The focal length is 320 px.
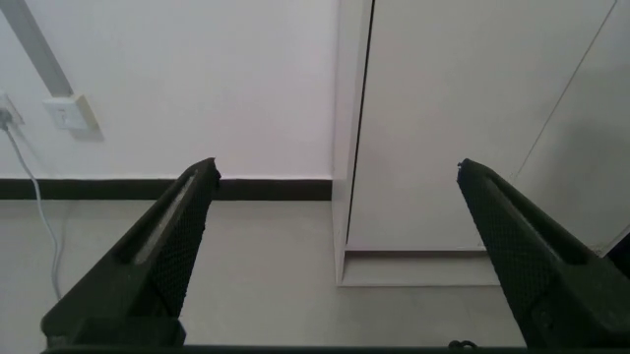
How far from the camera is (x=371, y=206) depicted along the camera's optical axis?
47.4cm

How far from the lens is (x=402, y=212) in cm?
48.7

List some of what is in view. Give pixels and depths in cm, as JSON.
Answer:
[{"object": "floor", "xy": [265, 256], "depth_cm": 68.1}]

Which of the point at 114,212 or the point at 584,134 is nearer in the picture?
the point at 584,134

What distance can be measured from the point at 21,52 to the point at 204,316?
57.9 centimetres

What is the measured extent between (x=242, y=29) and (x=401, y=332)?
0.61 m

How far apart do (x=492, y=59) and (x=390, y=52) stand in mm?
113

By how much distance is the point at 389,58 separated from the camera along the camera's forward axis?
12.97 inches

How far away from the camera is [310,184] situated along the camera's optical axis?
75.4 cm

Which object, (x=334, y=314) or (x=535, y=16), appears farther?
(x=334, y=314)

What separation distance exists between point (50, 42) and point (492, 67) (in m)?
0.70

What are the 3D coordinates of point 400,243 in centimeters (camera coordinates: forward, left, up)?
(53.9, -15.1, -10.5)

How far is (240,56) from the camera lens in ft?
1.88

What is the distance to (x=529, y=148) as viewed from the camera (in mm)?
412

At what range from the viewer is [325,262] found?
0.67 meters

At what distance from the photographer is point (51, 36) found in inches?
21.58

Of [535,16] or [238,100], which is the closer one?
[535,16]

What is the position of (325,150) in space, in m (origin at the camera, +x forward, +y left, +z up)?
(0.705, -0.031, 0.068)
